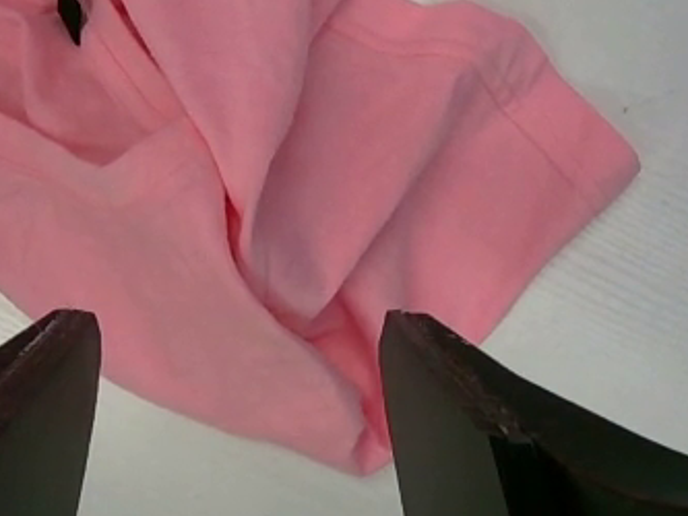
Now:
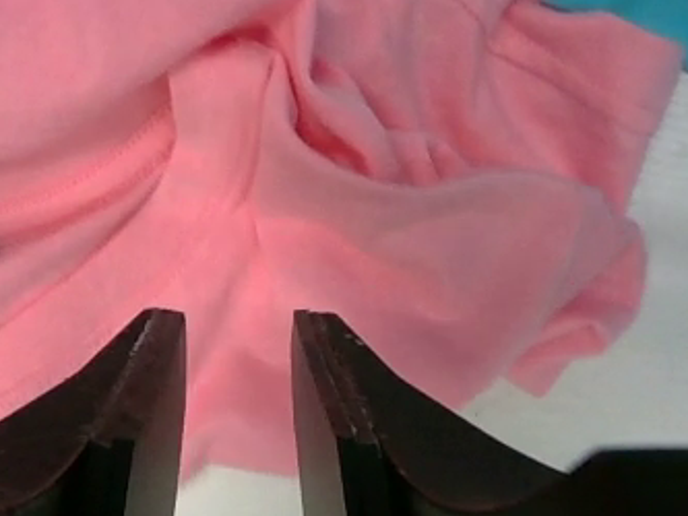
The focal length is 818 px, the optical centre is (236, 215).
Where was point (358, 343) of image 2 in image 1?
on the gripper
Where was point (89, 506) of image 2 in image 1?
on the gripper
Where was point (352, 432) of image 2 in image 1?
on the gripper
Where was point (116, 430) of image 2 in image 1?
on the gripper
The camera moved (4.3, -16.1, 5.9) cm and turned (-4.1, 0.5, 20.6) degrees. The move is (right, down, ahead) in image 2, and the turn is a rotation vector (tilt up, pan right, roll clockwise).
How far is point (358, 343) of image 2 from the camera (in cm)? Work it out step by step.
Match in image 1: it moves with the camera, so can't triangulate
Estimated depth ≈ 12.0 cm
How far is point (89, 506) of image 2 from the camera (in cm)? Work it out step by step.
Match in image 1: it moves with the camera, so can't triangulate
Estimated depth ≈ 6.5 cm
